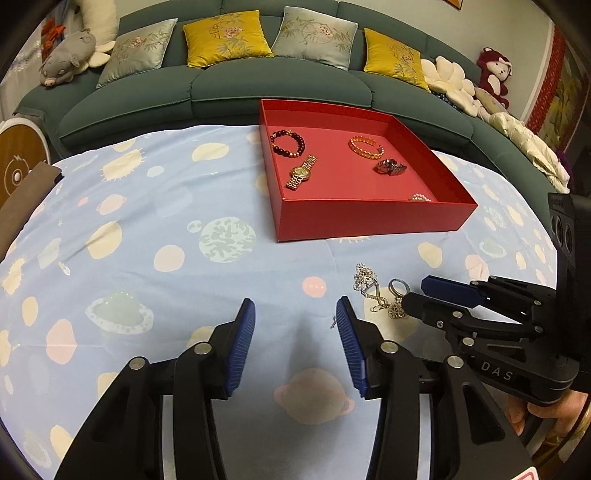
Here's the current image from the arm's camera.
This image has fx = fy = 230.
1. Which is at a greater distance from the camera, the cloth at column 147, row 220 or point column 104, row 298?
The cloth at column 147, row 220
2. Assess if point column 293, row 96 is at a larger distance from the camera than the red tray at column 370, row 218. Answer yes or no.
Yes
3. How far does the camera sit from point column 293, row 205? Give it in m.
0.165m
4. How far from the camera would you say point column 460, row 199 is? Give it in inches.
9.4in
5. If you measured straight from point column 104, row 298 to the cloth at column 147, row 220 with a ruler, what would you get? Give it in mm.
90mm
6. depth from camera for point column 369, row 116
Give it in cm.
34.1cm
